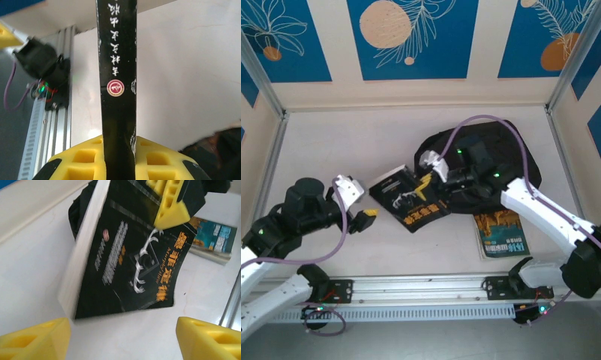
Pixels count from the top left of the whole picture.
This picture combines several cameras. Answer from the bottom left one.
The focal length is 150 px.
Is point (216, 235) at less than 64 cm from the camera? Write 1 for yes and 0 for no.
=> 1
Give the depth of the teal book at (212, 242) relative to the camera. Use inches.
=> Maybe 17.2 in.
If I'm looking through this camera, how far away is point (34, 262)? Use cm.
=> Somewhere near 47.0 cm.
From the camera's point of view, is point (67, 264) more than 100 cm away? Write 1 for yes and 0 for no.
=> 0
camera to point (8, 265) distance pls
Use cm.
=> 47.4 cm, roughly.
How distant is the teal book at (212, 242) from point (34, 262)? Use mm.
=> Approximately 552 mm.
